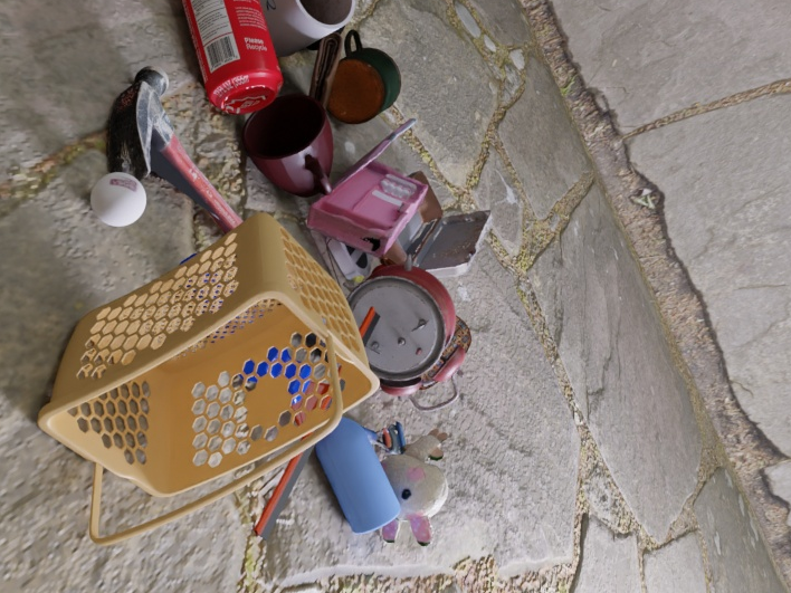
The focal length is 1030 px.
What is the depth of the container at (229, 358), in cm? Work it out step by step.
Endpoints: (57, 441), (333, 278)
Physical size ≈ 20.1 cm
Size in pixels = sqrt((333 - 57)^2 + (441 - 278)^2) = 321 px
Distance from the camera = focal length * physical size / size in pixels = 1030 * 20.1 / 321 = 64.5 cm
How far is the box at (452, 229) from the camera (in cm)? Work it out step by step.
Endpoints: (421, 171), (389, 264)
Physical size ≈ 12.4 cm
Size in pixels = sqrt((421 - 389)^2 + (264 - 171)^2) = 98 px
Distance from the camera = focal length * physical size / size in pixels = 1030 * 12.4 / 98 = 130.3 cm
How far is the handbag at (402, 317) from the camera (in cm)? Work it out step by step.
Endpoints: (382, 265), (432, 387)
Physical size ≈ 14.2 cm
Size in pixels = sqrt((432 - 382)^2 + (387 - 265)^2) = 132 px
Distance from the camera = focal length * physical size / size in pixels = 1030 * 14.2 / 132 = 110.8 cm
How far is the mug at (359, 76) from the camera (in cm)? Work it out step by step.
Endpoints: (354, 28), (354, 124)
Physical size ≈ 11.8 cm
Size in pixels = 124 - 28 = 96 px
Distance from the camera = focal length * physical size / size in pixels = 1030 * 11.8 / 96 = 126.6 cm
